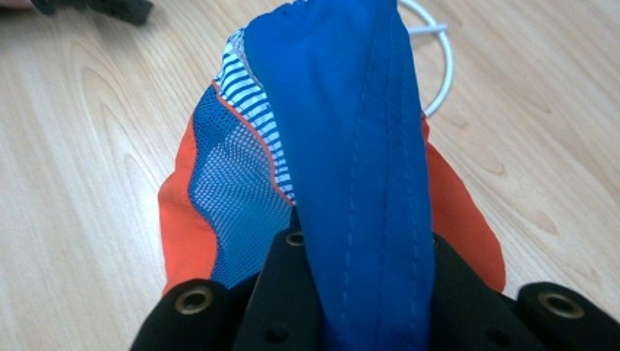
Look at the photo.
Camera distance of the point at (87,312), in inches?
Roughly 8.0 in.
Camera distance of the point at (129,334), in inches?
Roughly 7.9 in.
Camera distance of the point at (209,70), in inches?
Roughly 10.1 in.
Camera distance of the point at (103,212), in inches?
Roughly 8.8 in.
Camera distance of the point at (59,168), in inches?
Roughly 9.1 in.
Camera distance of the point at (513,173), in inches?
Roughly 9.0 in.
